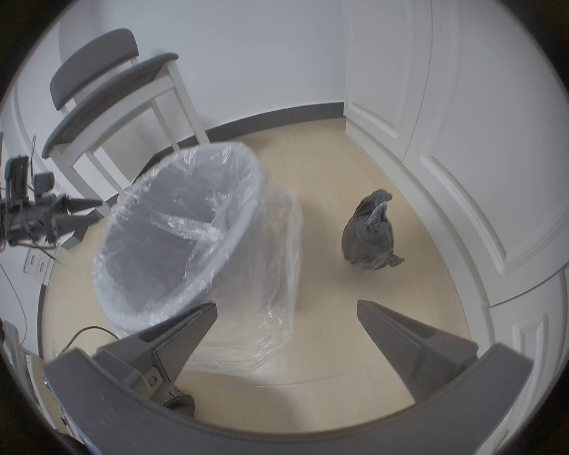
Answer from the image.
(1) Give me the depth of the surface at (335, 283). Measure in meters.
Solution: ~0.295 m
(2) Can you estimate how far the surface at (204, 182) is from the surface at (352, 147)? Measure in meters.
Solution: ~0.587 m
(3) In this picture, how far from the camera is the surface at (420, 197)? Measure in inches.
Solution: ~12.2 in
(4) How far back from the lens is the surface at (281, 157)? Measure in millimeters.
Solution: ~570 mm
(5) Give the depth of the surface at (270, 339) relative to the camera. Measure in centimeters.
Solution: ~25.0 cm
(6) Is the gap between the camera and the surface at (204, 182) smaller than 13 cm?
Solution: no
